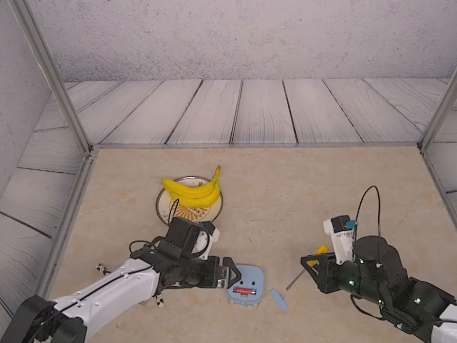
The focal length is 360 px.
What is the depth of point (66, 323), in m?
0.44
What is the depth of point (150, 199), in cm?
109.3
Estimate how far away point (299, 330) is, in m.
0.84
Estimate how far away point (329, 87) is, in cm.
110.1
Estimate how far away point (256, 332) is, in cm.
84.5
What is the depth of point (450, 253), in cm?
97.5
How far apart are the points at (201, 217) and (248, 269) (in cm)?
21.9
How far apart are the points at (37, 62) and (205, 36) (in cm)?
47.0
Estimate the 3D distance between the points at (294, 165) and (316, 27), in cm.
42.8
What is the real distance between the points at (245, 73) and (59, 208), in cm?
70.6
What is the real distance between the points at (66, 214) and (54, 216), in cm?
3.9
